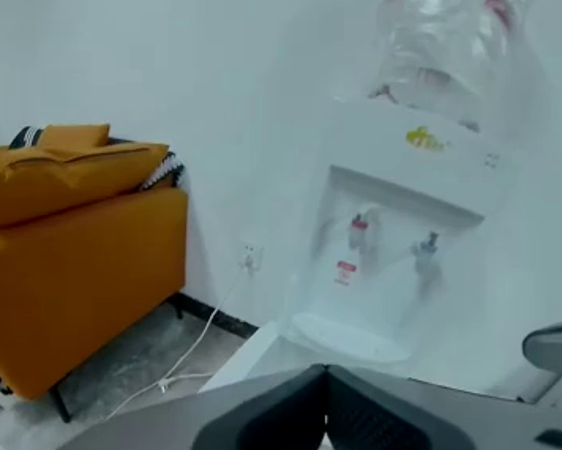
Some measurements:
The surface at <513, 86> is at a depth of 39 centimeters.
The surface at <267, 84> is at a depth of 62 centimeters.
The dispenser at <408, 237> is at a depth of 35 centimeters.
